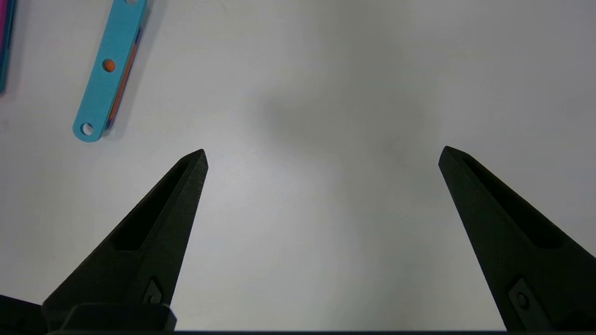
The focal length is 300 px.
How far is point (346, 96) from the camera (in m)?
0.248
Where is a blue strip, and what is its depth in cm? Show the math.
Position in the image: (125, 19)
Endpoints: (94, 63), (123, 73)
Apparent span = √((123 - 94)² + (73 - 63)²) = 31 px
Physical span ≈ 2.2 cm
Depth = focal length · physical span / apparent span = 300 · 2.2 / 31 = 21.3 cm
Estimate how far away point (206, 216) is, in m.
0.255
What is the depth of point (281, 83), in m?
0.242
